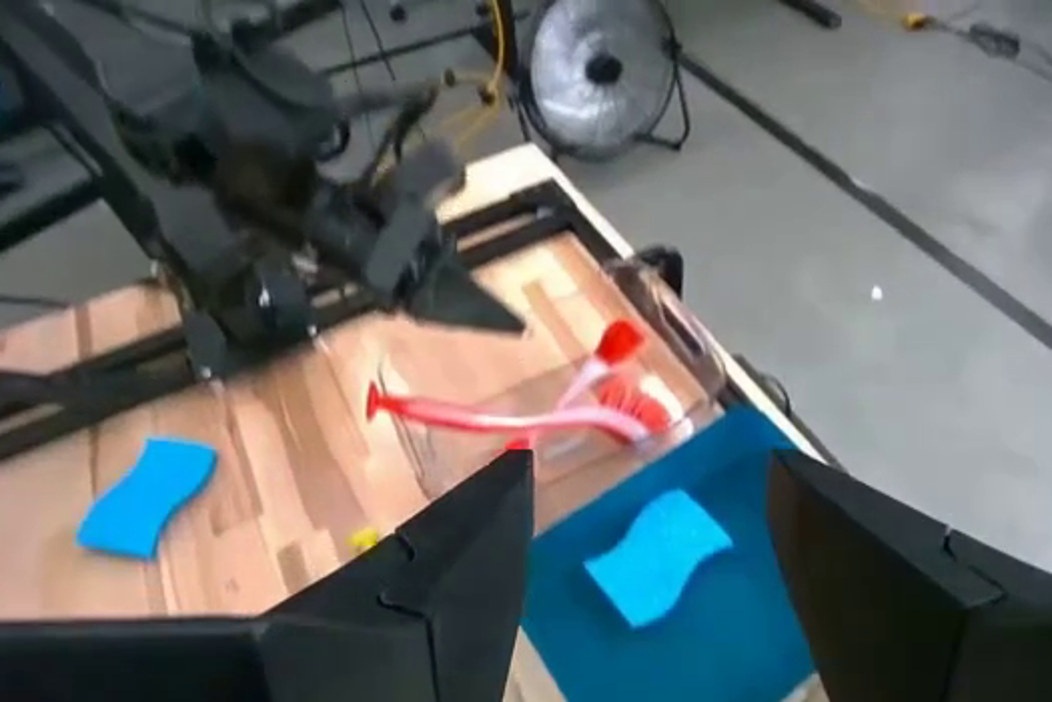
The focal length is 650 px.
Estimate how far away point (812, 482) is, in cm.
9.0
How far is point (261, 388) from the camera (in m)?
0.645
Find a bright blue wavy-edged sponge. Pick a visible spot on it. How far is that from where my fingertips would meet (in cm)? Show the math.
Where the fingertips would meet: at (661, 471), depth ≈ 10.9 cm
Bright blue wavy-edged sponge: at (640, 572), depth ≈ 48.5 cm
Ahead = object depth - fingertip depth = 48.5 - 10.9 = 37.6 cm
Right of the fingertips ≈ 2.1 cm
Down from the fingertips ≈ 14.0 cm
Straight-line distance = sqrt(ahead^2 + right^2 + down^2) = sqrt(37.6^2 + 2.1^2 + 14.0^2) = 40.2 cm
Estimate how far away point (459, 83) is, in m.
2.561
